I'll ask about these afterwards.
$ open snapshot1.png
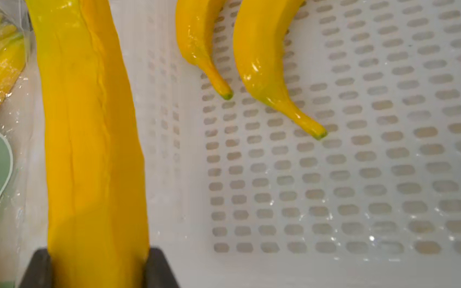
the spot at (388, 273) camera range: 255 millimetres.
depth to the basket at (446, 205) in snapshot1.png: 251 millimetres.
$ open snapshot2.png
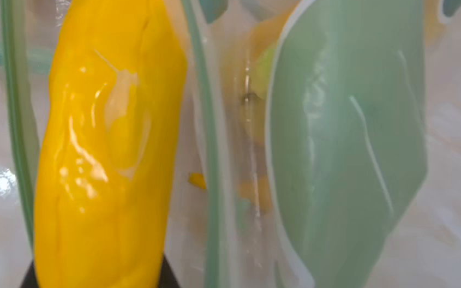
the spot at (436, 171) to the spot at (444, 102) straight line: 61 millimetres.
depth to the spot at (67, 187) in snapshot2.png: 61 millimetres.
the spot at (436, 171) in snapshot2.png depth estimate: 276 millimetres.
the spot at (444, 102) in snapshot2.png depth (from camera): 313 millimetres.
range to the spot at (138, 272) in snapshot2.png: 69 millimetres.
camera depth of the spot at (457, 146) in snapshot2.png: 292 millimetres.
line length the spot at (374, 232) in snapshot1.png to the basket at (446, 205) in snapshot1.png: 37 millimetres.
